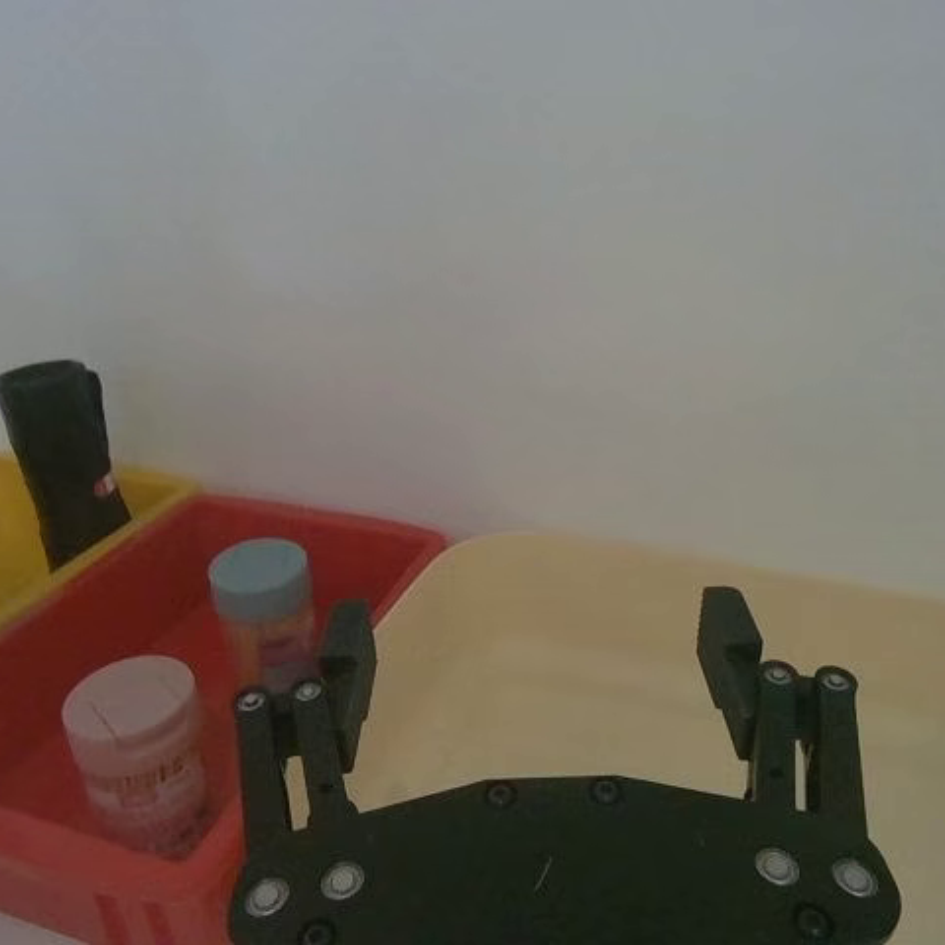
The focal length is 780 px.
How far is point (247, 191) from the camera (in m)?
0.43
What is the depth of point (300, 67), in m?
0.39
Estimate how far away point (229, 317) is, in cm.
46.3
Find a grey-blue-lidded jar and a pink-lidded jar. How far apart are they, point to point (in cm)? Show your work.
Grey-blue-lidded jar: at (258, 579), depth ≈ 38.1 cm
Pink-lidded jar: at (132, 717), depth ≈ 29.6 cm
Difference in the image plane ≈ 4.7 cm
Depth difference = 38.1 - 29.6 = 8.5 cm
Distance = √(difference in the image plane² + depth difference²) = √(4.7² + 8.5²) = 9.7 cm
